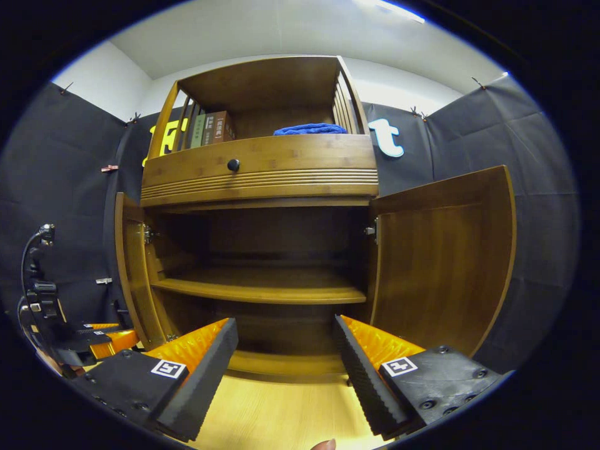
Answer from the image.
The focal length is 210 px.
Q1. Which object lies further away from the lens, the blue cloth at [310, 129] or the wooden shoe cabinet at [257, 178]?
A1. the blue cloth

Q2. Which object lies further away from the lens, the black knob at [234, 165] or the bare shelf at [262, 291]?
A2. the bare shelf

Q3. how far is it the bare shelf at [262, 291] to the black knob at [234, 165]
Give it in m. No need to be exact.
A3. around 0.32 m

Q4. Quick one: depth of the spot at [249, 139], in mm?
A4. around 380 mm

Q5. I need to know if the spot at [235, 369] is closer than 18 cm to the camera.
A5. no

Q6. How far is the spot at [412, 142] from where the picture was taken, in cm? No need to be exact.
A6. around 96 cm

